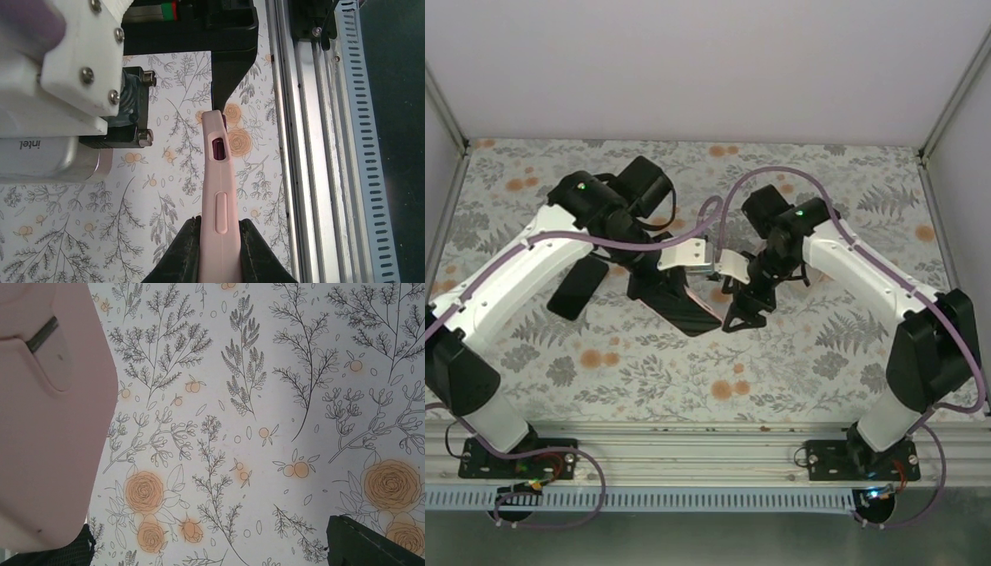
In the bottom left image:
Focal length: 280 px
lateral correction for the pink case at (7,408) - left: 43 mm
